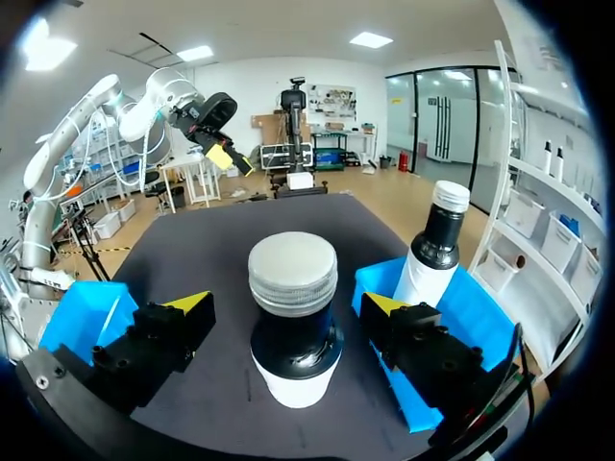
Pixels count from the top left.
- Determine the physical width of the ribbed white cap at <291, 264>. I need it in m.
- 0.036 m
- Camera-to-ribbed white cap at <291, 264> range in m?
- 0.081 m
